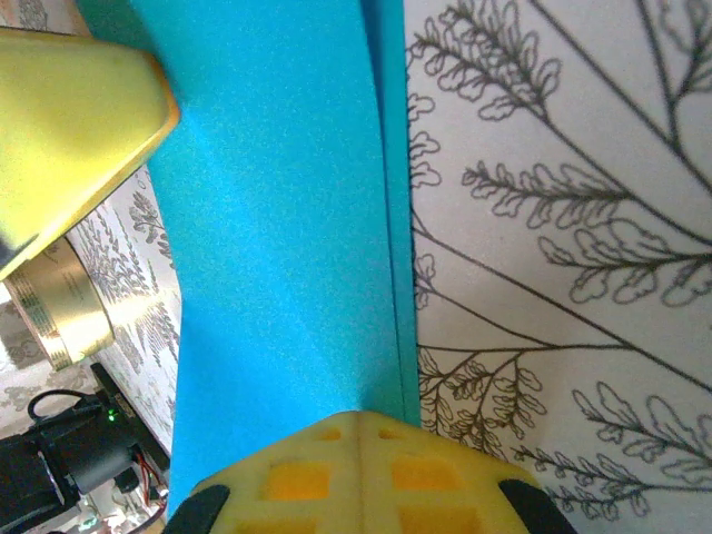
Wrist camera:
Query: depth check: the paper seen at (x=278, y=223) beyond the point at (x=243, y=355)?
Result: no
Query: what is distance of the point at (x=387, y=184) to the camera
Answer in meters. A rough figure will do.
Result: 0.06 m
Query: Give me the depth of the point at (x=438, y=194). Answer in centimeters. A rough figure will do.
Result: 6 cm
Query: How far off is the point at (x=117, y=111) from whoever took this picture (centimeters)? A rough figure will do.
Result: 8 cm
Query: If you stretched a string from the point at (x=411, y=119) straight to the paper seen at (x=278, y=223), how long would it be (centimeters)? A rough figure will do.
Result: 4 cm
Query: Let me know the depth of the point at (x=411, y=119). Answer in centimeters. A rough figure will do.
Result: 5 cm
